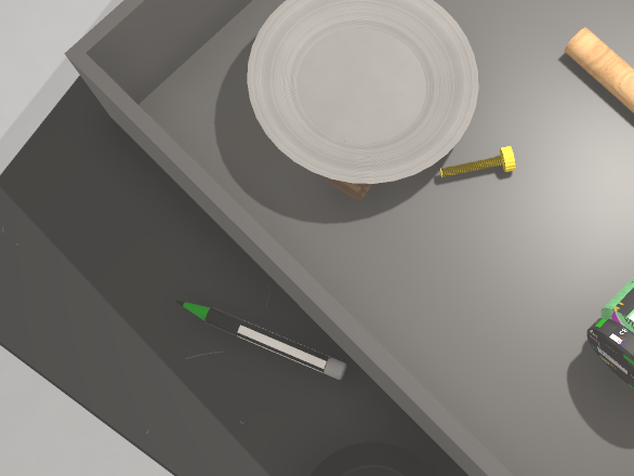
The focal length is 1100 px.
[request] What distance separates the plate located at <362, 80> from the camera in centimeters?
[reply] 86.7cm
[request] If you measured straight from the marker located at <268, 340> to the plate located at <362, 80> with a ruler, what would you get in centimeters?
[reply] 21.6cm
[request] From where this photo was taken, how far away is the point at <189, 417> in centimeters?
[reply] 83.8cm
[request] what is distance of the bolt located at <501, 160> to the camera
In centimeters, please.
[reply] 85.3cm
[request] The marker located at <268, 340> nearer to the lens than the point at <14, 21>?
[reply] Yes
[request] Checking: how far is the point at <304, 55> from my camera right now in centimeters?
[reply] 87.2cm
